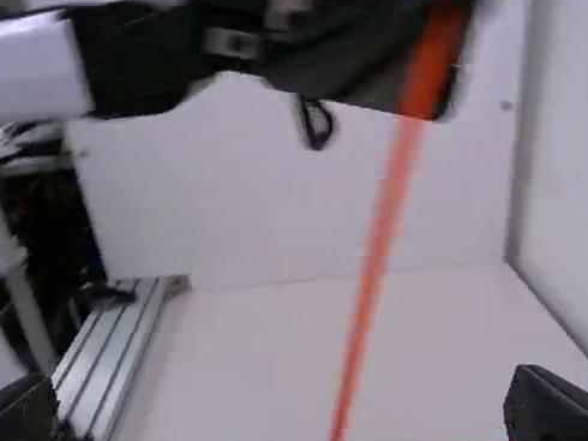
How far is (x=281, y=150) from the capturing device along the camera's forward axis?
0.810 metres

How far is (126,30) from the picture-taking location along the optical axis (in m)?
0.223

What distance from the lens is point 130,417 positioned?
0.647m

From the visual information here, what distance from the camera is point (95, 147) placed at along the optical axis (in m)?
0.799

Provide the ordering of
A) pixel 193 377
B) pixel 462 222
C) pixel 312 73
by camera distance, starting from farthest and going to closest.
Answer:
pixel 462 222, pixel 193 377, pixel 312 73

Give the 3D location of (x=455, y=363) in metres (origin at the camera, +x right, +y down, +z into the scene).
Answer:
(0.235, 0.208, 0.689)

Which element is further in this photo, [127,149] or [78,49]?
[127,149]

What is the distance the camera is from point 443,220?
879 mm

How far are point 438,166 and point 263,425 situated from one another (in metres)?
0.518

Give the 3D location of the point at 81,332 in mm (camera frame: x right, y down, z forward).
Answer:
(-357, 187, 774)

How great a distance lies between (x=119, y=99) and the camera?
0.236 metres

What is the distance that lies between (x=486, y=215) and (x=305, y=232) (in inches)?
13.27

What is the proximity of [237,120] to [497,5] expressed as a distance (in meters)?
0.445

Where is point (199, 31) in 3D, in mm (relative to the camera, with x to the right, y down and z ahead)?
(-32, -63, 156)

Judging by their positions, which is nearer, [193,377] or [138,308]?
[193,377]

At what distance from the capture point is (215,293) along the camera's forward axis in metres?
0.910

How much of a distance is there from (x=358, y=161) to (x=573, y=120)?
0.327m

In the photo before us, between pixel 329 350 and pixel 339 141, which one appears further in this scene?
pixel 339 141

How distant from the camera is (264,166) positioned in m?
0.821

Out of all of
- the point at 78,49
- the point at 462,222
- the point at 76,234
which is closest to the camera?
the point at 78,49

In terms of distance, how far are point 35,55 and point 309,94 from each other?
17.1 cm

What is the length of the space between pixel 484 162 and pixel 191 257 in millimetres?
561

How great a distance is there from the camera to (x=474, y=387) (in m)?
0.646
